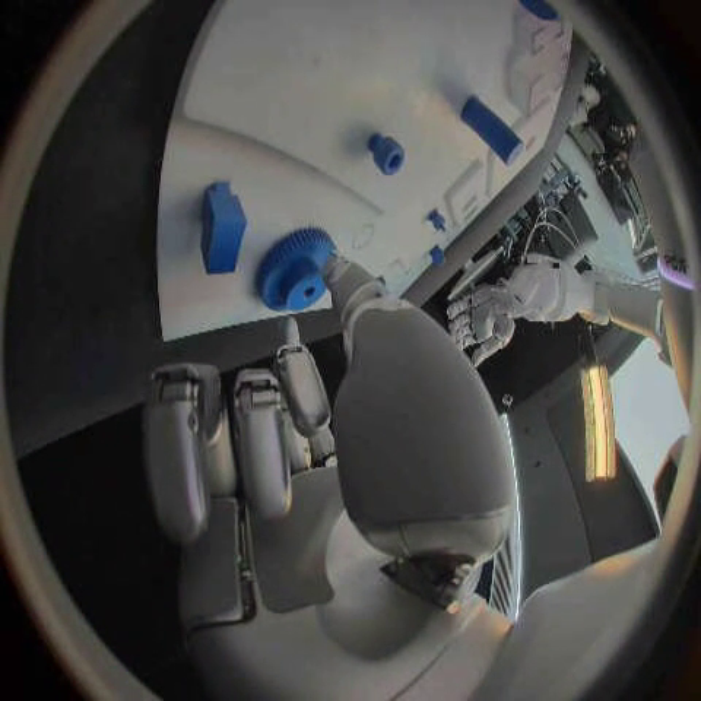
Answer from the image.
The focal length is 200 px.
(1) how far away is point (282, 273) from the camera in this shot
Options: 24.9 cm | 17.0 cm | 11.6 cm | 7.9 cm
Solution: 11.6 cm
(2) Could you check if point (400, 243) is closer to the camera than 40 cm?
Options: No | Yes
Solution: Yes
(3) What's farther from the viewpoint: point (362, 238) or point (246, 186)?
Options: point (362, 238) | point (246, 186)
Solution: point (362, 238)
